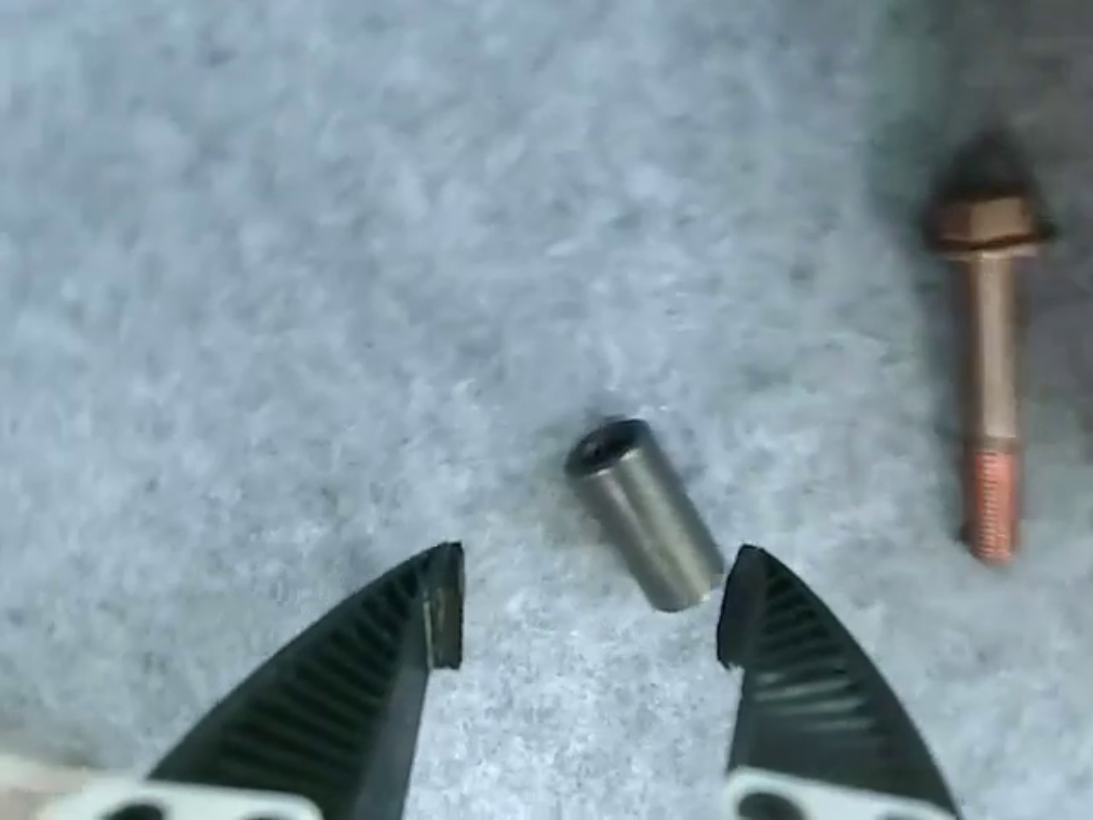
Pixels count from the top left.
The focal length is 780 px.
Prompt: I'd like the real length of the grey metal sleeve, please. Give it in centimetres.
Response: 4.0

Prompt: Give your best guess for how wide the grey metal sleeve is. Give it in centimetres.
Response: 1.7

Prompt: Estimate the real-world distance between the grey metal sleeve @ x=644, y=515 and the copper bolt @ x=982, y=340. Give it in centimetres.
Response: 7.5

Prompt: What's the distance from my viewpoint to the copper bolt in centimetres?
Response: 15.4

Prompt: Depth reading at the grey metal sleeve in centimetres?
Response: 14.7

